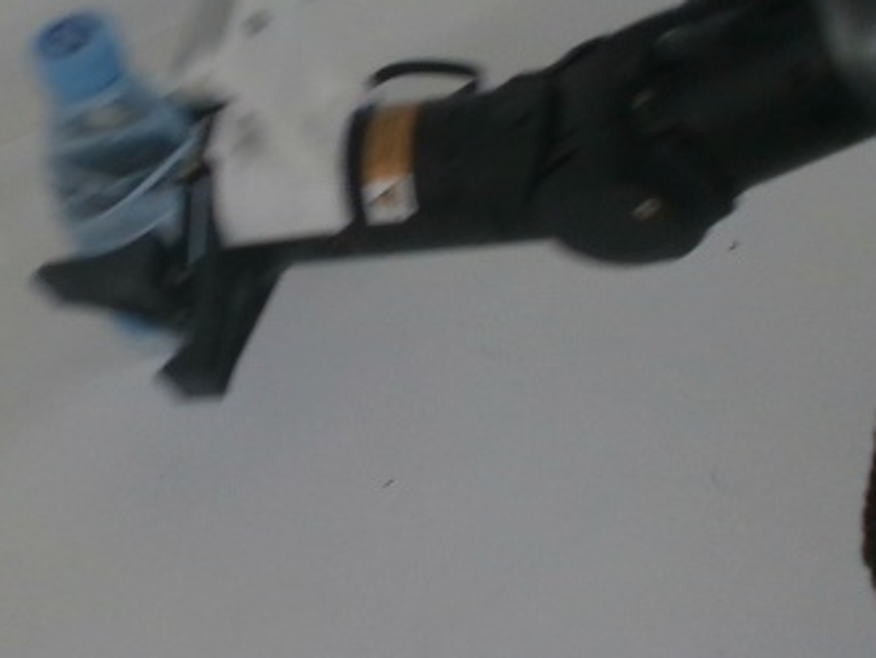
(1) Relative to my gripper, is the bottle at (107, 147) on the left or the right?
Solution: left
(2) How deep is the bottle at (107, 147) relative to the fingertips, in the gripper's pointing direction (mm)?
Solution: 329mm
